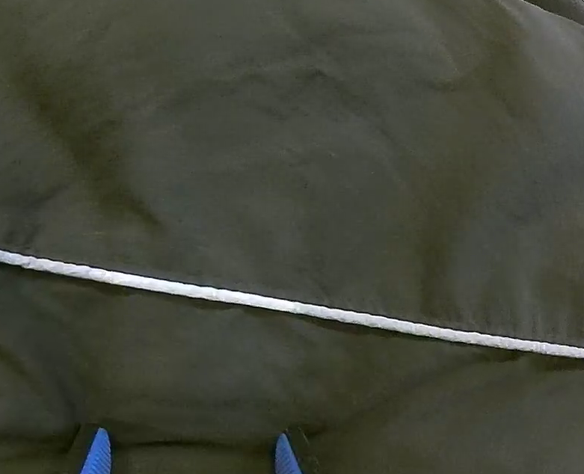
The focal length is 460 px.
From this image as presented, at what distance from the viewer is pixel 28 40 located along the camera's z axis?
0.485 feet

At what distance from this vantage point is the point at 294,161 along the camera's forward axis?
0.499 feet

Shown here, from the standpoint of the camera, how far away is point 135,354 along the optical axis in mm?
124

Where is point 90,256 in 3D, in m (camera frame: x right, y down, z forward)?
(-0.062, 0.005, 0.132)

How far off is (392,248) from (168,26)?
0.386 ft

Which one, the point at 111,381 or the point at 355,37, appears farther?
the point at 355,37

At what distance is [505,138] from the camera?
179mm

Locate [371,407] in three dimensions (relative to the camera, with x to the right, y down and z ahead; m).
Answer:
(0.027, 0.053, 0.136)

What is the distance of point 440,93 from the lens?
17.7 cm

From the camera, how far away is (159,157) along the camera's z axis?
0.143 meters

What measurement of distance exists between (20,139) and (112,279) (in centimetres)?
6.4

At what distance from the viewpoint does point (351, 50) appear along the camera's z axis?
175 mm

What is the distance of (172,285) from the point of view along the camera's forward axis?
0.134 meters

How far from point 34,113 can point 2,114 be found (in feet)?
0.046

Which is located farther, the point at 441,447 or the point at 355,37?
the point at 355,37

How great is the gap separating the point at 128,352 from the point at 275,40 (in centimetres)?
12.9

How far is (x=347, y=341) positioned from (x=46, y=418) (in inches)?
3.82

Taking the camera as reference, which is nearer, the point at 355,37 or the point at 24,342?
the point at 24,342

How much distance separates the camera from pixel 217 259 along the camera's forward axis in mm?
139

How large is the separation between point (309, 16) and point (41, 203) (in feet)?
0.430

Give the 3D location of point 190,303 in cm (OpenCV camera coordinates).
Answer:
(-3.1, 2.0, 13.3)
